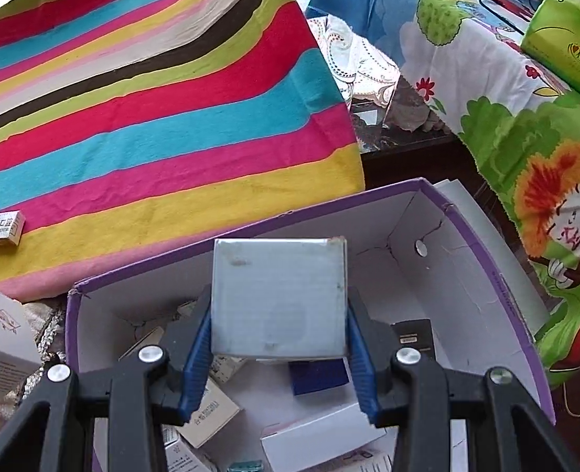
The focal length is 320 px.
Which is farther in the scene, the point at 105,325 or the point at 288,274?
the point at 105,325

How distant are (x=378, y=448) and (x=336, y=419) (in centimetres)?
7.3

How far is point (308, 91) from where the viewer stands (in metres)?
0.286

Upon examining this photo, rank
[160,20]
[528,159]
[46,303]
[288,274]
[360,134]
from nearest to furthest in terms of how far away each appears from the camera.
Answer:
1. [288,274]
2. [46,303]
3. [528,159]
4. [160,20]
5. [360,134]

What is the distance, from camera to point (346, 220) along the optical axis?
26.7 cm

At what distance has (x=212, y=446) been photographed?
0.801ft

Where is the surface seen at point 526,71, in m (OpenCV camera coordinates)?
(0.236, -0.154, 0.223)

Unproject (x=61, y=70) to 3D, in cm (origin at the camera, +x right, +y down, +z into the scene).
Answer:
(-37.6, -26.2, 37.8)

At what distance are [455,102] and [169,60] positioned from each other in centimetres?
37.7

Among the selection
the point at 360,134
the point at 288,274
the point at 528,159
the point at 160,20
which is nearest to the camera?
the point at 288,274

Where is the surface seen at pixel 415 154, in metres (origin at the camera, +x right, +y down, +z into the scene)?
(0.448, -0.283, 1.065)

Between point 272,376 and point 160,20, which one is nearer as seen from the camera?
point 272,376

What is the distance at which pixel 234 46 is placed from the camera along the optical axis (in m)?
0.344

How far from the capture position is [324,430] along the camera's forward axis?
0.203 meters

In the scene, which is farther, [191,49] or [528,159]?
[191,49]

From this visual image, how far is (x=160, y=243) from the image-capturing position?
232 mm

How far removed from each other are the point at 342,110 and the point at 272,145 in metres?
0.074

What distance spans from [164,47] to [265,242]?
418 millimetres

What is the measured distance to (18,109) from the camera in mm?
331

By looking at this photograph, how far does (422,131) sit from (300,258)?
3.649 feet

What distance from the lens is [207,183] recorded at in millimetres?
262

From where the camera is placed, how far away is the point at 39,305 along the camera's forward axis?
206mm

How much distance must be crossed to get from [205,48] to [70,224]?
0.282 metres
